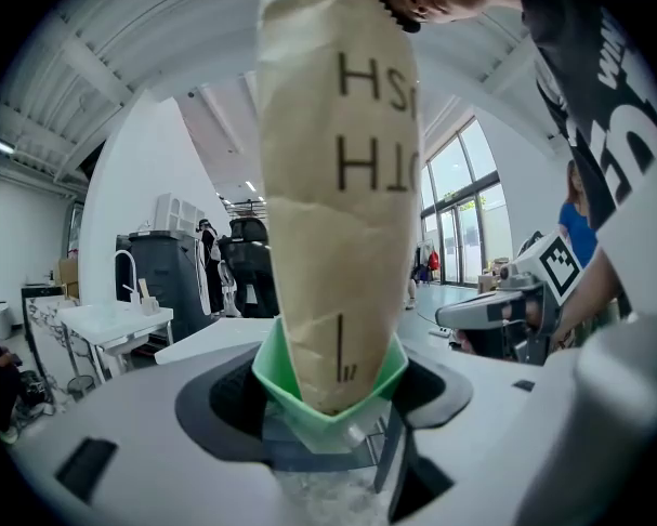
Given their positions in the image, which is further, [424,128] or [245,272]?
[424,128]

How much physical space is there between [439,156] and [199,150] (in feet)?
29.032

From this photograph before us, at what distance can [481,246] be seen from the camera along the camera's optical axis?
3.207 m

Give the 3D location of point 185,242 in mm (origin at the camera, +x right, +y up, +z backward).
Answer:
(-1187, 166, -1105)

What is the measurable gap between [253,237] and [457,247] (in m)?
5.239

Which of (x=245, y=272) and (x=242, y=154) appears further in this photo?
(x=242, y=154)

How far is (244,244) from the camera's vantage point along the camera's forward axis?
106.6 centimetres

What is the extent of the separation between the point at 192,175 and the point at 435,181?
6.709 m

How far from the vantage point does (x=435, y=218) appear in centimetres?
488.1

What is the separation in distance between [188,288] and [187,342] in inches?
39.12

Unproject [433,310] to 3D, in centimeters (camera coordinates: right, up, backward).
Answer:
(161.5, -72.9, -221.2)

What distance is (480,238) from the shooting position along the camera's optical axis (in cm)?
323.2

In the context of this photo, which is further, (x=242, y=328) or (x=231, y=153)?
(x=231, y=153)

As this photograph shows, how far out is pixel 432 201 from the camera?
493.3 centimetres

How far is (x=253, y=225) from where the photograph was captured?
1.082 metres

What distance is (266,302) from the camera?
3.933ft

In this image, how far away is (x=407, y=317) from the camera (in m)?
2.059

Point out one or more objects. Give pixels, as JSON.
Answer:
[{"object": "pack", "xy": [337, 201]}, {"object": "cup", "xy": [330, 406]}]
